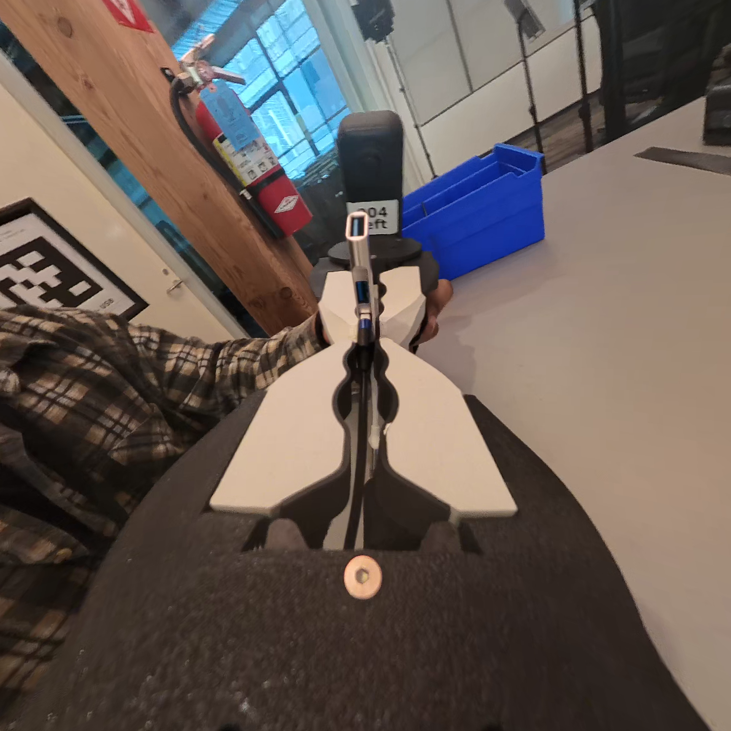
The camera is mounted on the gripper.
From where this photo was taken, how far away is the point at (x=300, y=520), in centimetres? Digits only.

6.7

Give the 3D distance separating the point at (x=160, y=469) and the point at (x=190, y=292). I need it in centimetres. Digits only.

222.4

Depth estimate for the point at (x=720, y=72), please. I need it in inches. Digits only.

63.8

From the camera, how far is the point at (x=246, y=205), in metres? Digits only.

0.738

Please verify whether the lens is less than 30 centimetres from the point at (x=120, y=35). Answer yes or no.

No

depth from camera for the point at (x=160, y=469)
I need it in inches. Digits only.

14.2

